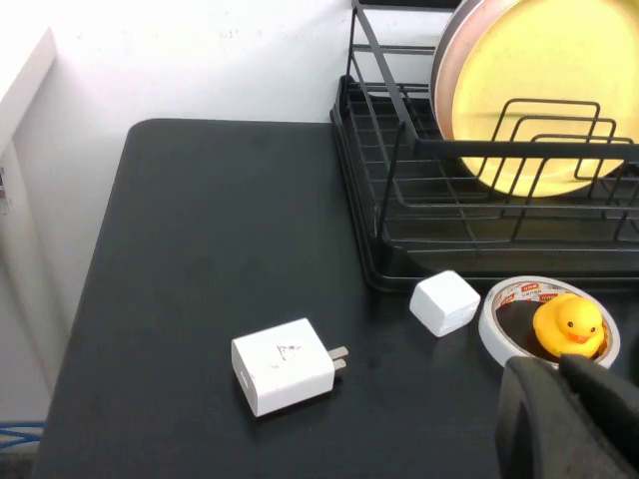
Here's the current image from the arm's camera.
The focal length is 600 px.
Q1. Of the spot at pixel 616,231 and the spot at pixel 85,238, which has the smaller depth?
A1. the spot at pixel 616,231

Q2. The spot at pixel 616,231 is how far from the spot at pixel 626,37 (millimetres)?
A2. 166mm

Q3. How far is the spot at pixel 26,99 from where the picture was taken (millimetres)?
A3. 606mm

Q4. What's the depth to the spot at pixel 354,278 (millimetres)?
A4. 494mm

